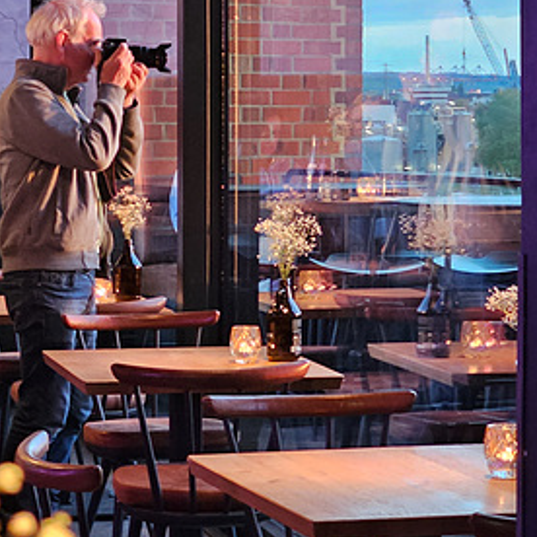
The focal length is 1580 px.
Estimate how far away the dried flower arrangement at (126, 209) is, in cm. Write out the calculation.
Edge pixels: (145, 196), (119, 225)
Actual size ≈ 16.4 cm
Size in pixels = √((145 - 119)² + (225 - 196)²) = 39 px
Depth = focal length · actual size / size in pixels = 1580 · 16.4 / 39 = 664.4 cm
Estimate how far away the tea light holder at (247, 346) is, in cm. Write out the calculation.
Edge pixels: (244, 325), (244, 363)
Actual size ≈ 10.4 cm
Size in pixels = 363 - 325 = 38 px
Depth = focal length · actual size / size in pixels = 1580 · 10.4 / 38 = 432.4 cm
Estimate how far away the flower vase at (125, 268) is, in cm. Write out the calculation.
Edge pixels: (126, 238), (128, 299)
Actual size ≈ 21.8 cm
Size in pixels = √((128 - 126)² + (299 - 238)²) = 61 px
Depth = focal length · actual size / size in pixels = 1580 · 21.8 / 61 = 564.7 cm
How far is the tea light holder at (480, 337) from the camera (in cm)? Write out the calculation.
Edge pixels: (460, 335), (504, 334)
Actual size ≈ 10.7 cm
Size in pixels = √((504 - 460)² + (335 - 334)²) = 44 px
Depth = focal length · actual size / size in pixels = 1580 · 10.7 / 44 = 384.2 cm
